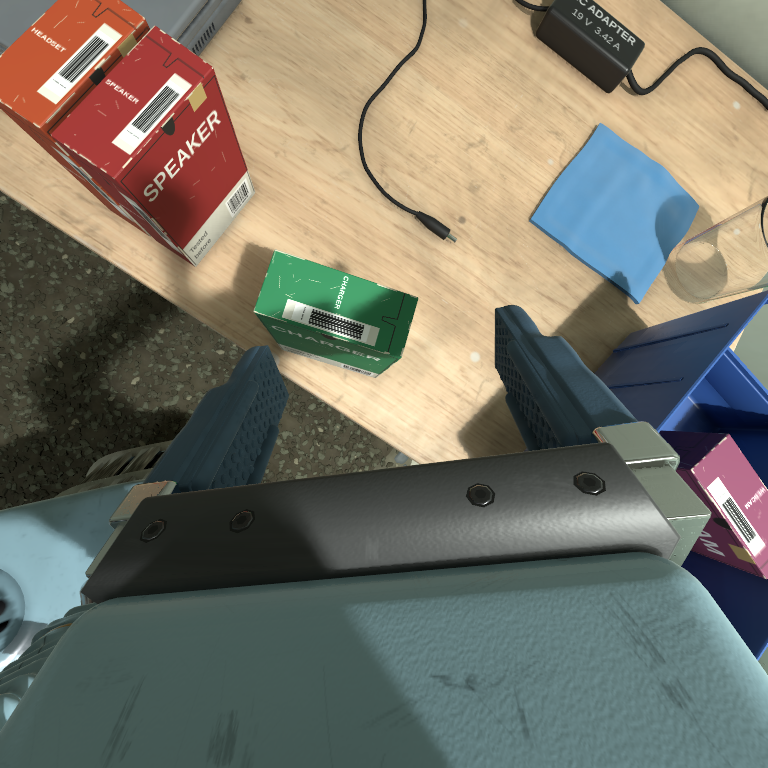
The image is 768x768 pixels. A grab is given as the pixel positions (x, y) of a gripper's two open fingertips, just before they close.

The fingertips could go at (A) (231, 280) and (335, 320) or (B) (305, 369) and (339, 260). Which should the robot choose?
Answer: B

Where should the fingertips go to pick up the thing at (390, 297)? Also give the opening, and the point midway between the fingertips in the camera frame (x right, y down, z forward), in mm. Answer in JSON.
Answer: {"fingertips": [[313, 378], [361, 261]], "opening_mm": 88, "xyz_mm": [-31, -44, 236]}

